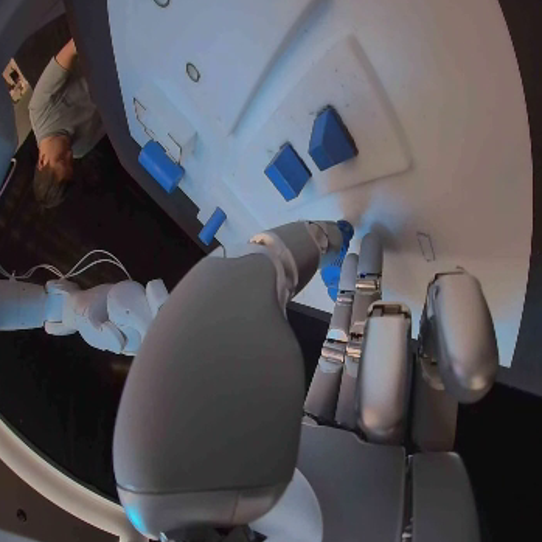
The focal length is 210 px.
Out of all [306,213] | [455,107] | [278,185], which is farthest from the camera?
[306,213]

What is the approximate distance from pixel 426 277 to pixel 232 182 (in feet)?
0.63

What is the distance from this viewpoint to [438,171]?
0.07 meters

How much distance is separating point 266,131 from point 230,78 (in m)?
0.03

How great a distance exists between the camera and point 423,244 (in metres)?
0.11

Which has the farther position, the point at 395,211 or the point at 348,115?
the point at 395,211

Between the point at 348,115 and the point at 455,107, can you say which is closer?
the point at 455,107

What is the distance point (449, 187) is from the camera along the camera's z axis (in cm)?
7.2

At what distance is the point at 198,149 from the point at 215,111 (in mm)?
86

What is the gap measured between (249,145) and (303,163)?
48 millimetres

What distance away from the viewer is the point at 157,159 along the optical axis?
0.25m

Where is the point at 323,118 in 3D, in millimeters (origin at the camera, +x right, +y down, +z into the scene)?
(21, -53, 82)

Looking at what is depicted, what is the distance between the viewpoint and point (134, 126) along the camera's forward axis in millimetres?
267

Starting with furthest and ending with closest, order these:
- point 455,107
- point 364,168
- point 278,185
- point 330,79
point 278,185
point 364,168
point 330,79
point 455,107

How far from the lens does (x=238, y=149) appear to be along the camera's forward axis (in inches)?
6.64

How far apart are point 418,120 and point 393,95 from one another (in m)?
0.01

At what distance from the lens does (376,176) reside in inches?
3.68

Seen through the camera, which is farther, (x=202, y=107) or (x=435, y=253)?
(x=202, y=107)

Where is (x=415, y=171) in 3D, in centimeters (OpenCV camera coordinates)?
(6.6, -3.9, 8.1)

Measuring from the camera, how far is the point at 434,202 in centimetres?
8.4

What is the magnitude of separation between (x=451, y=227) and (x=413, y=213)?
0.02m

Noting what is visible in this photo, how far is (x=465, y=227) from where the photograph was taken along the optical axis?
0.252ft

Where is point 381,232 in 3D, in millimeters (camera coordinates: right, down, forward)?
(71, -22, 126)
